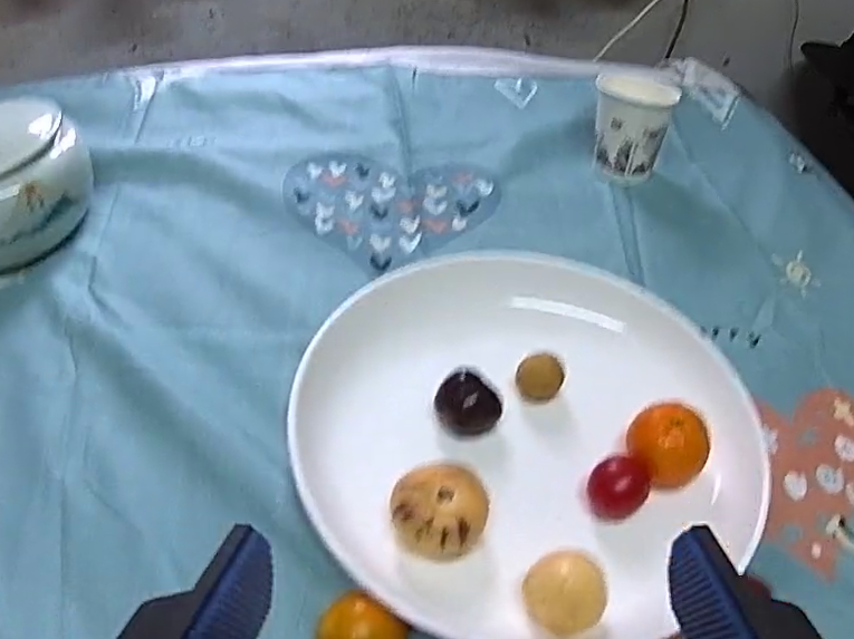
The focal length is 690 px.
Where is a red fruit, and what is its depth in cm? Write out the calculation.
Position in the image: (619, 484)
Edges: (591, 512), (641, 462)
Size in the image = √((641 − 591)² + (512 − 462)²) = 71 px
Real size ≈ 3.5 cm
Distance from the camera = focal length × real size / size in the image = 690 × 3.5 / 71 = 34.0 cm
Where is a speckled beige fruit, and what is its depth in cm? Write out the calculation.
Position in the image: (440, 511)
Edges: (390, 512), (488, 512)
Size in the image = 488 − 390 = 98 px
Real size ≈ 4.4 cm
Distance from the camera = focal length × real size / size in the image = 690 × 4.4 / 98 = 31.0 cm
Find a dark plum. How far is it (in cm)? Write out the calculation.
Position in the image: (468, 403)
Edges: (441, 382), (491, 430)
Size in the image = √((491 − 441)² + (430 − 382)²) = 69 px
Real size ≈ 3.6 cm
Distance from the camera = focal length × real size / size in the image = 690 × 3.6 / 69 = 36.0 cm
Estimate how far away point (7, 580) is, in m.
0.269
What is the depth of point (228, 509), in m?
0.321
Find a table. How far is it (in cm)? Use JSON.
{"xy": [132, 339], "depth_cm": 37.7}
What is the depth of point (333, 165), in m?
0.526
